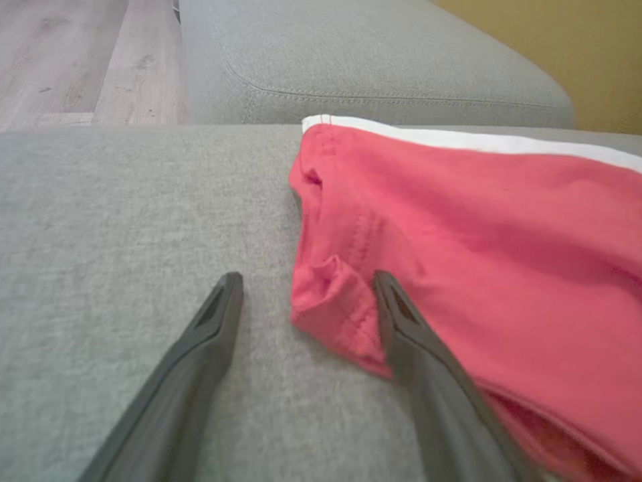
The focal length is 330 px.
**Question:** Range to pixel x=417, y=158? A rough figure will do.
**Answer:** Approximately 0.16 meters.

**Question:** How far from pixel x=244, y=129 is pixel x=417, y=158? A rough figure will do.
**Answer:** Approximately 0.11 meters.

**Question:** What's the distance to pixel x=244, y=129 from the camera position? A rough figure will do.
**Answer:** Approximately 0.20 meters.

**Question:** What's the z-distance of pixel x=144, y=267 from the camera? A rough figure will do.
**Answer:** Approximately 0.11 meters.

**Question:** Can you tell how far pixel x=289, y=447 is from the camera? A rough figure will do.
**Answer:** Approximately 0.08 meters.

